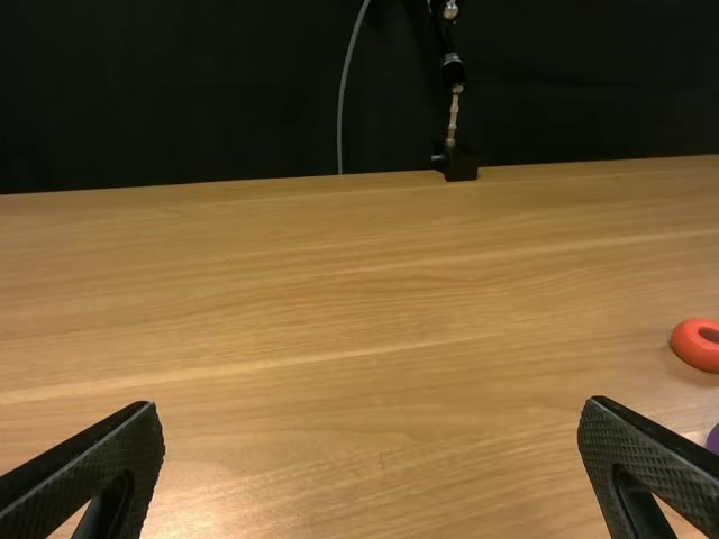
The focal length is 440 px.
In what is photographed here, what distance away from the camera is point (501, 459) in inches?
9.70

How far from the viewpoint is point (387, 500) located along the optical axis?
0.740 feet

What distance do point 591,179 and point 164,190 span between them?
0.58 m

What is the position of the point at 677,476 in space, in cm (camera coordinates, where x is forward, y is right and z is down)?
(6.0, 4.3, 2.9)

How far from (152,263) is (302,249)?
141 millimetres

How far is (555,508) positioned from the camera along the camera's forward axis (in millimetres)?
223

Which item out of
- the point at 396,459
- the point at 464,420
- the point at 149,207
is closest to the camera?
the point at 396,459

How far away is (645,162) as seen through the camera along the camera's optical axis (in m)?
0.69

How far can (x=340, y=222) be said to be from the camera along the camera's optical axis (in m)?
0.49

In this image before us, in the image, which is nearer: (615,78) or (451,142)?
(451,142)

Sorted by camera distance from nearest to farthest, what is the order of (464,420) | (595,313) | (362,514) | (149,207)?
(362,514), (464,420), (595,313), (149,207)

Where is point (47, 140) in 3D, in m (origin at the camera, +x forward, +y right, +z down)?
(0.580, -0.421, -0.169)

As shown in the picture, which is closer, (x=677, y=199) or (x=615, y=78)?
(x=677, y=199)

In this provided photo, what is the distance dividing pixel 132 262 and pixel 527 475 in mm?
371

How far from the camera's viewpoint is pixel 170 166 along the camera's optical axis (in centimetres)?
63.1

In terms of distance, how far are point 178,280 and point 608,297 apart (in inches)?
14.93

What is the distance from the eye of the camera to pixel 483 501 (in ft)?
0.74

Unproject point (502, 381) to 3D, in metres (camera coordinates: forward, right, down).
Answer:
(0.297, 0.094, 0.077)

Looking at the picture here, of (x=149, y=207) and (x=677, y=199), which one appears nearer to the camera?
(x=149, y=207)

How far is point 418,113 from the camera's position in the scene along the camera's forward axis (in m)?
0.67

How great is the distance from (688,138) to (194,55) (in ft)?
2.79

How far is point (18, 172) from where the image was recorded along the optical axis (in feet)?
1.94

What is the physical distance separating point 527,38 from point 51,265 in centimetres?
69.1
